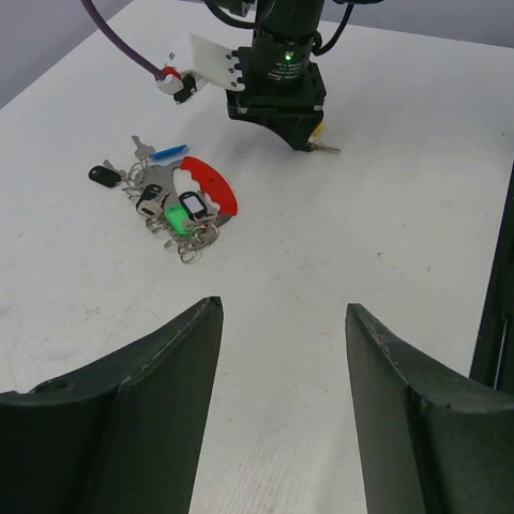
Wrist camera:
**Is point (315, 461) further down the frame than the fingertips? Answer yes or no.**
Yes.

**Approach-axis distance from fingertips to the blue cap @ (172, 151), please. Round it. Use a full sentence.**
Only counting the approach direction, the blue cap @ (172, 151) is forward of the fingertip plane by 36 cm.

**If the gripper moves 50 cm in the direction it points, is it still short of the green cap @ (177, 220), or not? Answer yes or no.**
no

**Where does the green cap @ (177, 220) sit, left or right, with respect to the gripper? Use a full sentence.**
With respect to the fingers, the green cap @ (177, 220) is located on the left.

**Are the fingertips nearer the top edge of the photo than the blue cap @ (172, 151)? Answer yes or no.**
No.

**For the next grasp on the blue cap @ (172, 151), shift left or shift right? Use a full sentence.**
From the hand's current position, the blue cap @ (172, 151) is to the left.

